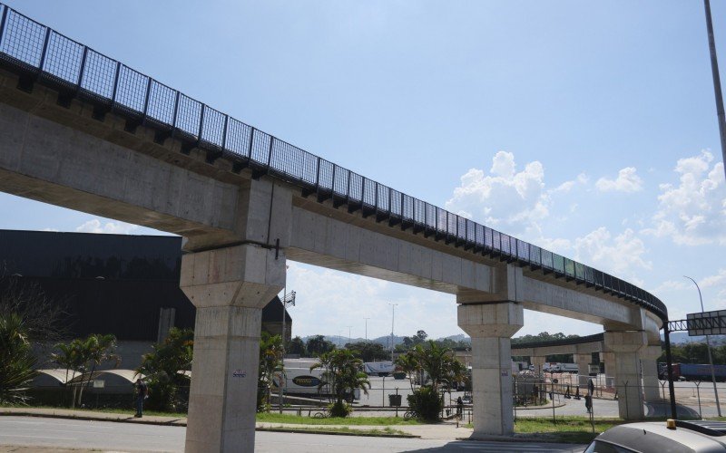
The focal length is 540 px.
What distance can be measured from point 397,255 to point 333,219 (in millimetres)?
4148

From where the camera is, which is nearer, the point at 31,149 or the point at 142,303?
the point at 31,149

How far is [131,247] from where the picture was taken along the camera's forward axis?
55.5 metres

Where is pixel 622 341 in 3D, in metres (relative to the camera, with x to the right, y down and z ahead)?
(22.29, 9.84, 46.28)

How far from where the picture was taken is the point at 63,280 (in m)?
50.9

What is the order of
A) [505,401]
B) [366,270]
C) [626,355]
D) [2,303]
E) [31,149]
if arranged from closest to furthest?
1. [31,149]
2. [366,270]
3. [505,401]
4. [2,303]
5. [626,355]

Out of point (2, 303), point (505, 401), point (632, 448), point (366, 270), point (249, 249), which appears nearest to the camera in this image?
point (632, 448)

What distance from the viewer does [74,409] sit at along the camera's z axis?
3266 centimetres

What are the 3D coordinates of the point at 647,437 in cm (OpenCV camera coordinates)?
(285, 211, 540)

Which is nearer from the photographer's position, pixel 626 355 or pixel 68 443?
pixel 68 443

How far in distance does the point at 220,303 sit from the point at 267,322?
45546 mm

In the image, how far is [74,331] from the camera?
49.7m

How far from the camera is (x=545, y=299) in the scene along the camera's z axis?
108 ft

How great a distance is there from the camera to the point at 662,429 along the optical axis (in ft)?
18.2

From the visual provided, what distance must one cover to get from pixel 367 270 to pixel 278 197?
6349 mm

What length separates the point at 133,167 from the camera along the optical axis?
1412 centimetres

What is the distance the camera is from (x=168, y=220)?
15.3m

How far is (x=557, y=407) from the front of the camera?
52.7m

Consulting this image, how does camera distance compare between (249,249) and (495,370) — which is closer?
(249,249)

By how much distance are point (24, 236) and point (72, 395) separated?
2723 cm

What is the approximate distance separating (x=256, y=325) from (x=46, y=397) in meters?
25.7

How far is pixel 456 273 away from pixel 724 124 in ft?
42.9

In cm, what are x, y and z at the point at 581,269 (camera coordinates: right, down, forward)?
(1371, 271, 3391)
